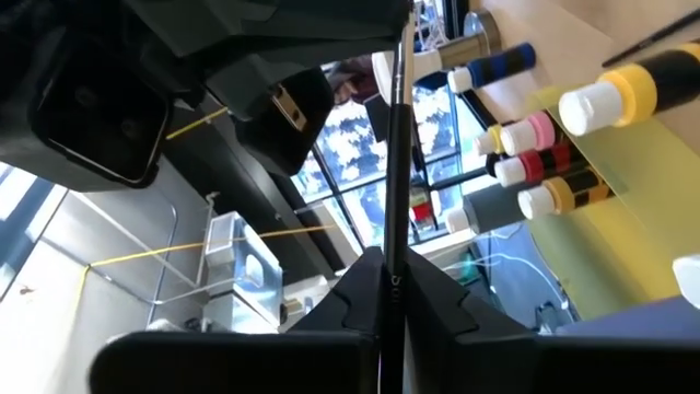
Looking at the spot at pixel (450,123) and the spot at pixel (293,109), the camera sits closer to the spot at pixel (293,109).
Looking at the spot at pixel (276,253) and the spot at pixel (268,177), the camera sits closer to the spot at pixel (268,177).
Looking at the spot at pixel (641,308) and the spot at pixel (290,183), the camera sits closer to the spot at pixel (641,308).
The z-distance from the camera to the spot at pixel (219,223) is 3.71 m.
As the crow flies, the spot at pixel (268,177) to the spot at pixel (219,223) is 0.71 m.
